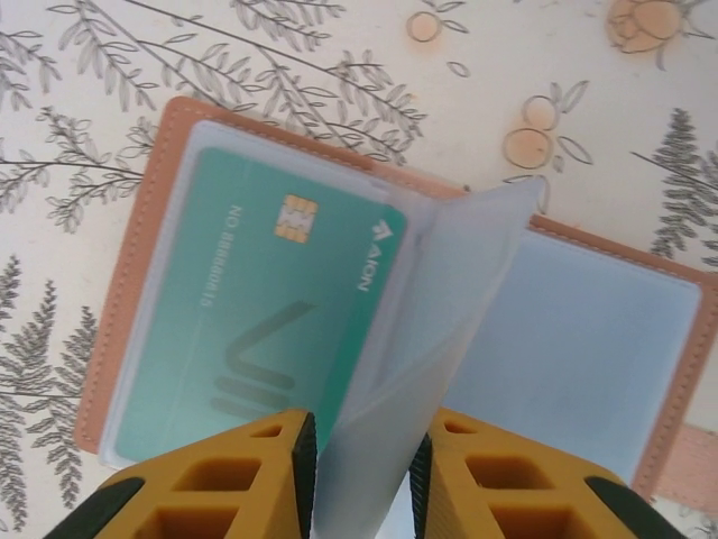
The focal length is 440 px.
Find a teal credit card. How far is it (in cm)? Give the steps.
Pixel: (281, 263)
Edges: (157, 299), (355, 360)
Size in pixels = √((355 - 157)² + (360 - 299)²) = 207 px
True size ≈ 5.5 cm
Depth = focal length · true size / size in pixels = 440 · 5.5 / 207 = 11.7 cm
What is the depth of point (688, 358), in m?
0.12
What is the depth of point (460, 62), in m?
0.12
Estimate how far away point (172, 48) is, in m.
0.12
